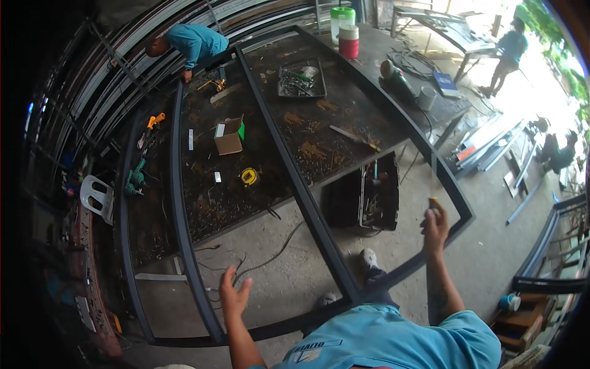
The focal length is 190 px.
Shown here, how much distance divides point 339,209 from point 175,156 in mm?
1072

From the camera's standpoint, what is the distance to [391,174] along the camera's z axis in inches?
49.35

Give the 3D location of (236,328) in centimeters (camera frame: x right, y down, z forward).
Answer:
(-18.1, 35.0, 32.3)

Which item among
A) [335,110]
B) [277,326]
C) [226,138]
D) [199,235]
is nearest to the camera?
[277,326]

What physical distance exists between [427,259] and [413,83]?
91.5cm

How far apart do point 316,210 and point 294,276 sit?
0.85 metres

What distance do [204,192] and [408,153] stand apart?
1510 millimetres

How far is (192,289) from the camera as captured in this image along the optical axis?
0.49 m

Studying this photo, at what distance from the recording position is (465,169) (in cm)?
126.3

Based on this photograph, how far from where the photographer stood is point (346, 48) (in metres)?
0.88

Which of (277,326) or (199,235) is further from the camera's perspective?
(199,235)

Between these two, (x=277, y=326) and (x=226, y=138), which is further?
(x=226, y=138)

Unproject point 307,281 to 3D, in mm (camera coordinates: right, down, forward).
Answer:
(-34, 699, 1202)

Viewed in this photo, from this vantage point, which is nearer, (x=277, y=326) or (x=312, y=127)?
(x=277, y=326)

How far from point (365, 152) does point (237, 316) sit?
67.6 cm

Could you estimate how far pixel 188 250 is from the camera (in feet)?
1.91

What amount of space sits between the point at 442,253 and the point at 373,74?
36.01 inches

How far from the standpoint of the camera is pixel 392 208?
1.16 m

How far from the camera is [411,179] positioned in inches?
54.46

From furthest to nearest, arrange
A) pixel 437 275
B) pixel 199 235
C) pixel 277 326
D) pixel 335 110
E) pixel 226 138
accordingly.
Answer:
pixel 335 110 → pixel 226 138 → pixel 199 235 → pixel 277 326 → pixel 437 275

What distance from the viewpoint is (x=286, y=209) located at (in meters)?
1.38

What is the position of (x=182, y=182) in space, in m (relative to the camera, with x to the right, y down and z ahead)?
(-0.596, 0.005, 0.725)

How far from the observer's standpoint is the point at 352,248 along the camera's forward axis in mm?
1260
